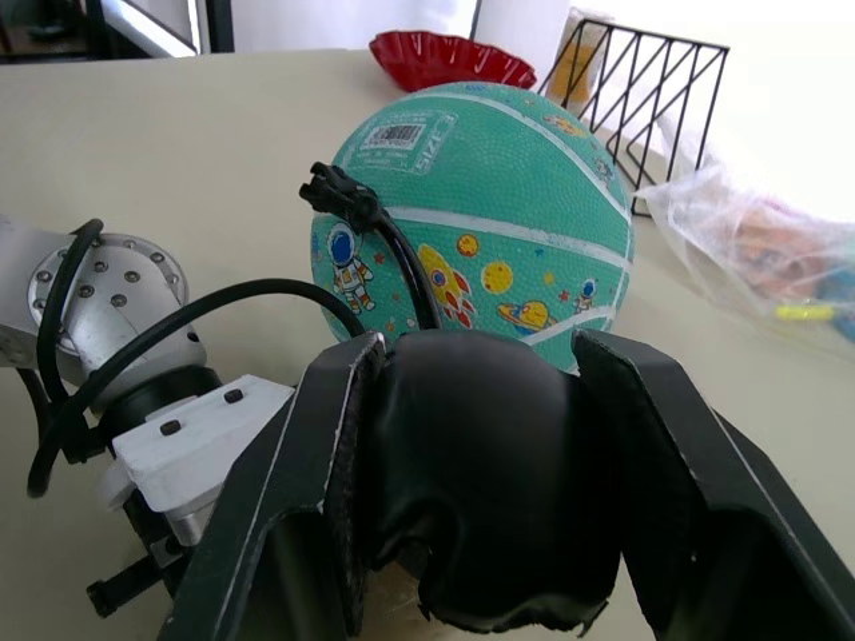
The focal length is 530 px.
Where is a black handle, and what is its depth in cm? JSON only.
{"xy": [480, 481], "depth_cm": 6.7}
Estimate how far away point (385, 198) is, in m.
0.221
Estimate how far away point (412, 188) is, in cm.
21.8
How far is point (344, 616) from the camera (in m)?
0.065
